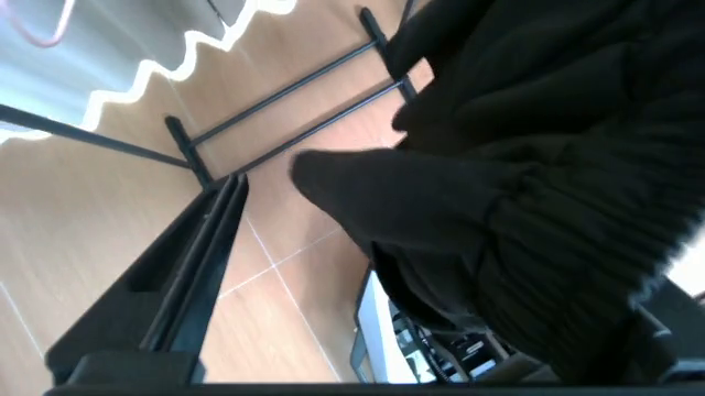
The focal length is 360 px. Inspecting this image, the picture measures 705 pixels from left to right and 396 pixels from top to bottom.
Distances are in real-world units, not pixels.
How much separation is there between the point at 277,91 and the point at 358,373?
929mm

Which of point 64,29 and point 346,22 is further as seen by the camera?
point 346,22

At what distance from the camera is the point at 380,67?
1250mm

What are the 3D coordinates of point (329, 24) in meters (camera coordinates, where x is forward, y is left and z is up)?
(1.256, 0.065, 0.595)

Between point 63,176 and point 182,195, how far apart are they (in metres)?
0.415

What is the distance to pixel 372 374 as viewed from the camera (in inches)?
39.88

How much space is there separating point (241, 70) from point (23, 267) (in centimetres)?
100.2

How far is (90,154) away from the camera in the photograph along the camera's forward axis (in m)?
1.237

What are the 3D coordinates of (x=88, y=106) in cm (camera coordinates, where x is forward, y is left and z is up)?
(121.6, 87.6, 30.3)

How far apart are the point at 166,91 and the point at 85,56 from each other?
27.4 centimetres

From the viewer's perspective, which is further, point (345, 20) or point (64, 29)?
point (345, 20)

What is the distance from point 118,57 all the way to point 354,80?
0.726 metres

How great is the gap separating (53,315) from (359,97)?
4.197ft

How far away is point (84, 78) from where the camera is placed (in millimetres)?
1075

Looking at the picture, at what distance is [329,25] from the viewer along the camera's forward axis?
125.6 cm

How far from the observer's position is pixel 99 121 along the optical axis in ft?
4.069

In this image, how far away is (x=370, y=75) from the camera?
1.254m

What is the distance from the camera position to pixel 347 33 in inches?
49.47

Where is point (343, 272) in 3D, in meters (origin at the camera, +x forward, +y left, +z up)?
(1.237, 0.019, -0.260)

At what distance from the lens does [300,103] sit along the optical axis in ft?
4.096

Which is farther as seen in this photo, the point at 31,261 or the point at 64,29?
the point at 31,261
